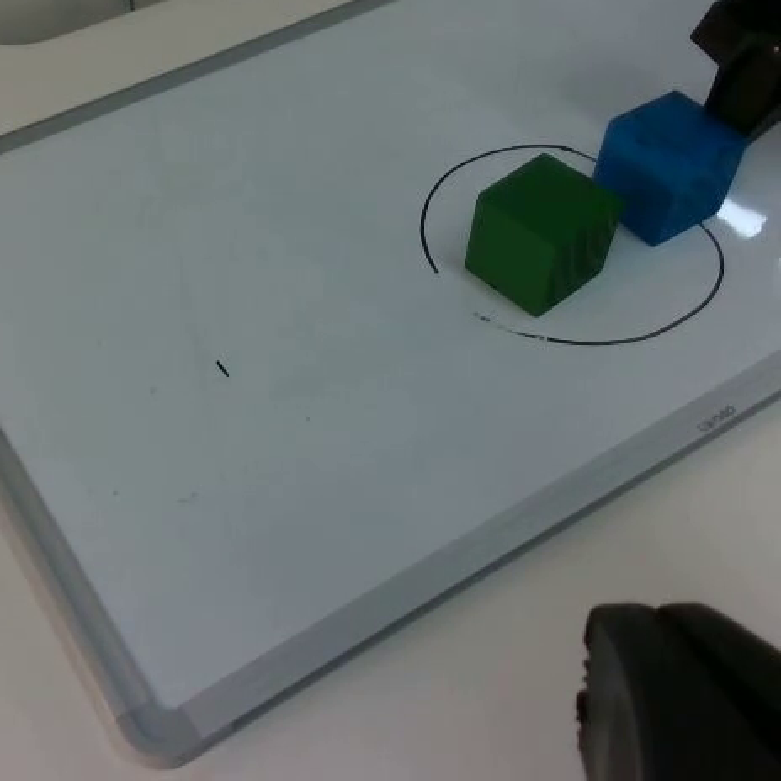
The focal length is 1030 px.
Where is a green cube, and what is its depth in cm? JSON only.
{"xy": [542, 229], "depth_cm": 48.3}
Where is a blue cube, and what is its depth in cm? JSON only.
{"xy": [670, 157], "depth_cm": 50.8}
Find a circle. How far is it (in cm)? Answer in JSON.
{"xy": [648, 292], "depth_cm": 52.2}
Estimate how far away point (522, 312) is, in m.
0.517
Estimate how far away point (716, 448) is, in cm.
46.5
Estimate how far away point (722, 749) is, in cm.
8.6
